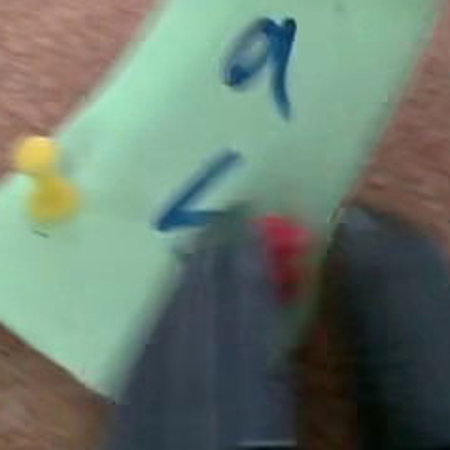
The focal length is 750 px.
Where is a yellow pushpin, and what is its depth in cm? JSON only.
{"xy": [36, 155], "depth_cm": 11.0}
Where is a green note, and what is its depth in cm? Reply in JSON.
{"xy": [254, 89], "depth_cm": 12.3}
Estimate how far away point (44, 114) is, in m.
0.128
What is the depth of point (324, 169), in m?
0.115
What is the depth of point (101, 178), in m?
0.119
